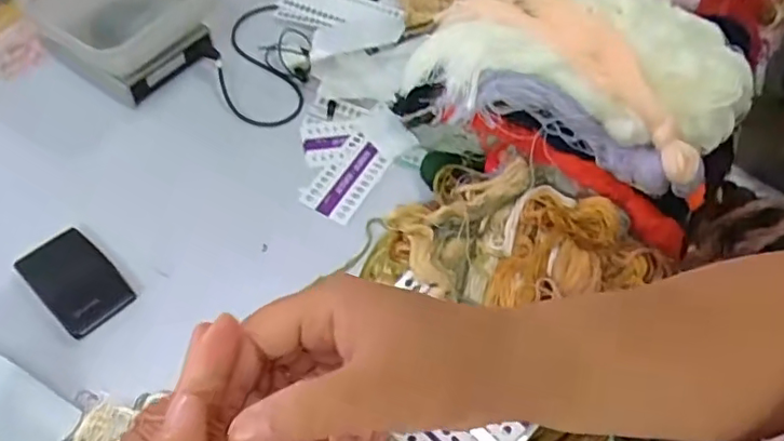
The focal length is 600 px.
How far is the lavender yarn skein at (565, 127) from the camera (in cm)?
85.4
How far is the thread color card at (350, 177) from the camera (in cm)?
93.5
